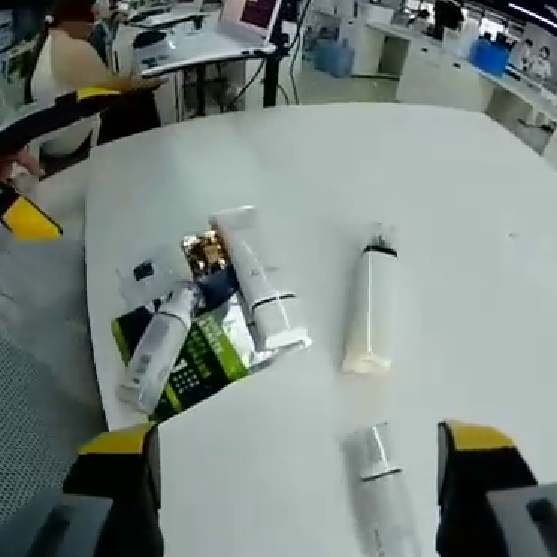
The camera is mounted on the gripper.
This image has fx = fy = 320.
Input: Width of the small tube near [369, 347] please.
Output: 3.7 cm
Input: If I'm looking through this camera, how far away is the small tube near [369, 347]?
Output: 24.5 cm
Input: Hey, which is nearer the camera, the white tube near [269, 299] or the white bottle near [157, 351]?
Output: the white bottle
Input: How far apart are the white bottle near [157, 351] and the small tube near [369, 347] in real space, point to point?
Output: 16.8 cm
